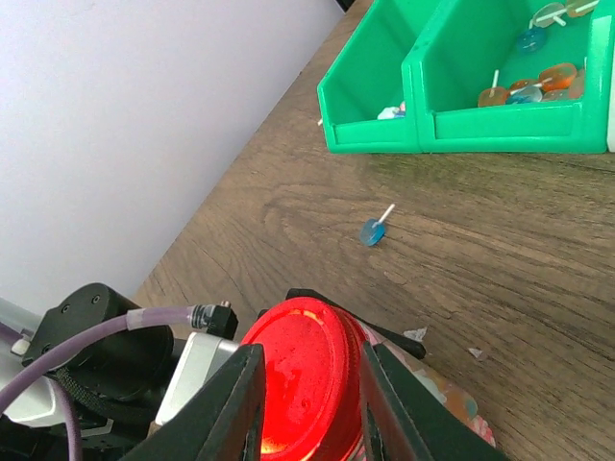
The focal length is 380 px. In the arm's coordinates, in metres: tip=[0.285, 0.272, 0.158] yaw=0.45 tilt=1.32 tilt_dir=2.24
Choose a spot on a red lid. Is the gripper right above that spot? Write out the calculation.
Red lid: pixel (310, 355)
Going straight down, the gripper lands at: (368, 397)
Offset right in the image ≈ -0.017 m
Offset up in the image ≈ 0.016 m
Image right, in the arm's axes = (cos(yaw), sin(yaw)) = (cos(0.45), sin(0.45)) = (0.900, 0.435)
Image up, in the arm's axes = (-sin(yaw), cos(yaw)) = (-0.435, 0.900)
Move = offset right × image right + offset up × image up = -0.017 × (0.900, 0.435) + 0.016 × (-0.435, 0.900) = (-0.022, 0.007) m
New position = tip + move = (0.285, 0.272) + (-0.022, 0.007) = (0.263, 0.279) m
Length of the move = √((-0.022)² + 0.007²) = 0.023 m
Lined up (within 0.02 m)? 0.023 ≥ 0.02, so no
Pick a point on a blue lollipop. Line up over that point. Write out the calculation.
Blue lollipop: pixel (375, 230)
Going straight down, the gripper lands at: (368, 397)
Offset right in the image ≈ -0.040 m
Offset up in the image ≈ 0.179 m
Image right, in the arm's axes = (cos(yaw), sin(yaw)) = (cos(0.45), sin(0.45)) = (0.900, 0.435)
Image up, in the arm's axes = (-sin(yaw), cos(yaw)) = (-0.435, 0.900)
Move = offset right × image right + offset up × image up = -0.040 × (0.900, 0.435) + 0.179 × (-0.435, 0.900) = (-0.114, 0.144) m
New position = tip + move = (0.285, 0.272) + (-0.114, 0.144) = (0.171, 0.416) m
Length of the move = √((-0.114)² + 0.144²) = 0.184 m
Already lined up (within 0.02 m)? 0.184 ≥ 0.02, so no
